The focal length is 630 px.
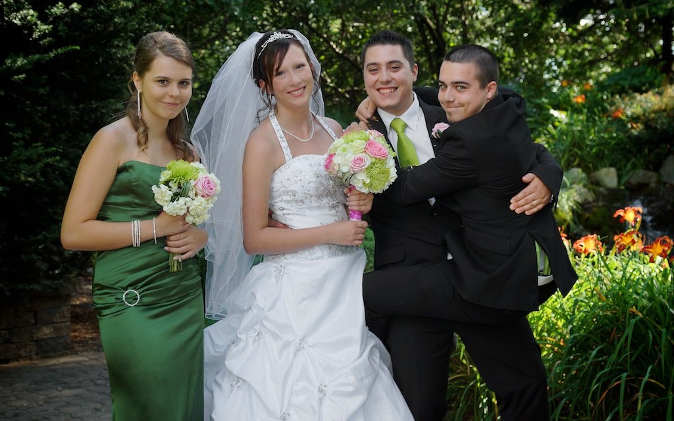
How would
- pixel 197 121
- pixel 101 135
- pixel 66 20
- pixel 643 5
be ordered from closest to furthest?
pixel 101 135 → pixel 197 121 → pixel 66 20 → pixel 643 5

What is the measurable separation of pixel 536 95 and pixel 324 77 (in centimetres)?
434

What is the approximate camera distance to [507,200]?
10.0 feet

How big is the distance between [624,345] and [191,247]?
2.58 metres

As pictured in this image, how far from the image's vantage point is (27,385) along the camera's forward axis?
17.8ft

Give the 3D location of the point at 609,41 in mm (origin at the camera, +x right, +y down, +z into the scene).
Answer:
(6029, -3754, 13883)

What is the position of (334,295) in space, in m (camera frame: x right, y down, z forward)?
(-0.02, 0.44, 3.25)

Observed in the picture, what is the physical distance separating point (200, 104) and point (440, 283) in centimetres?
575

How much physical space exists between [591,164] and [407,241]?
7604 millimetres

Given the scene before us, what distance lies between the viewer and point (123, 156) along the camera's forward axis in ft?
9.77

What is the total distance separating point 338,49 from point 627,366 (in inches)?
315

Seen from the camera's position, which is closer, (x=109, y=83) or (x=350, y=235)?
(x=350, y=235)

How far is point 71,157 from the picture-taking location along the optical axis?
19.9ft

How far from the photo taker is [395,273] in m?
3.21

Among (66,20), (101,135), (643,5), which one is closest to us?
(101,135)

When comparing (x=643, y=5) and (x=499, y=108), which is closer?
(x=499, y=108)

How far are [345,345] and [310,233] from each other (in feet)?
1.98

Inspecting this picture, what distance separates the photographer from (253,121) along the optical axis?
3.56 metres

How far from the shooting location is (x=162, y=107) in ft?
10.1

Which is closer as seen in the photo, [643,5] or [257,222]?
[257,222]

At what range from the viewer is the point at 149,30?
646 cm

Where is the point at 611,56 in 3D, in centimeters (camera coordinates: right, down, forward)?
(612, -342, 1396)

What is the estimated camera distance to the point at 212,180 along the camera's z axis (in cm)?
296
